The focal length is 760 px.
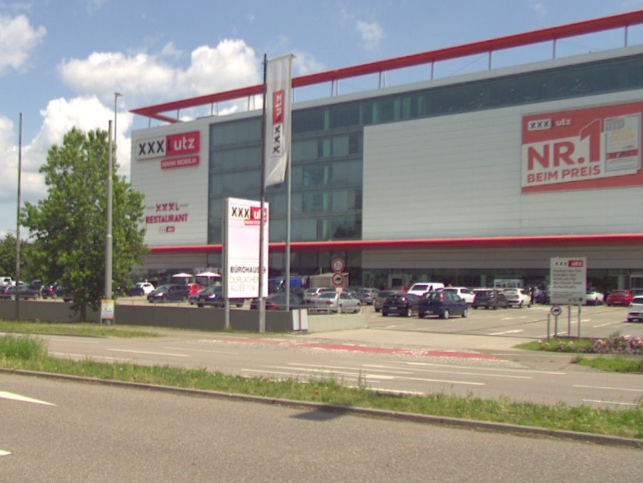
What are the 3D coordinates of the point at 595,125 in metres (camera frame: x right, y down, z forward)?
(26.56, -11.13, 83.64)

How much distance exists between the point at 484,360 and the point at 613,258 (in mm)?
63917

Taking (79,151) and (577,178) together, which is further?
(577,178)

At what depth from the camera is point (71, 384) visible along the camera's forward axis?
10285 mm

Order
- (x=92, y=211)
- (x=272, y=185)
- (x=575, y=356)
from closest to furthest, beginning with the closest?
(x=575, y=356) < (x=272, y=185) < (x=92, y=211)

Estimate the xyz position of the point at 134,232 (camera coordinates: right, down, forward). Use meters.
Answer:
(-9.71, -0.48, 38.35)

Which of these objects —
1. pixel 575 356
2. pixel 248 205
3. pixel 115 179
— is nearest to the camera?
pixel 575 356

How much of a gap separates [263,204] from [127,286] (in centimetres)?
1280

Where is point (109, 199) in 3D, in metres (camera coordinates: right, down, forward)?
(-10.12, -1.97, 35.16)

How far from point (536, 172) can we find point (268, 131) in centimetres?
5972

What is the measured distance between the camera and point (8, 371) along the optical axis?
1134 cm

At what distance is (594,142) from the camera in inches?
3289

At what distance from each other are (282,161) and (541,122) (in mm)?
60850

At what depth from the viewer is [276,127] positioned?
3119 cm

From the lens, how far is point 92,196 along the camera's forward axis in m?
38.0

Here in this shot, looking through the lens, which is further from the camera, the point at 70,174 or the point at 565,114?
the point at 565,114

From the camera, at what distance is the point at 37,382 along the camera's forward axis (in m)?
10.7

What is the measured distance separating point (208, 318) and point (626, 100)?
5724cm

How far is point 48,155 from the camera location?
37.9 metres

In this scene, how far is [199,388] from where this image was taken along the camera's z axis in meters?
9.65

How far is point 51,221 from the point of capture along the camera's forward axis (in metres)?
36.3

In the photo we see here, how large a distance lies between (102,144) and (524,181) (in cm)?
5797

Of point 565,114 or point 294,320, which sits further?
point 565,114
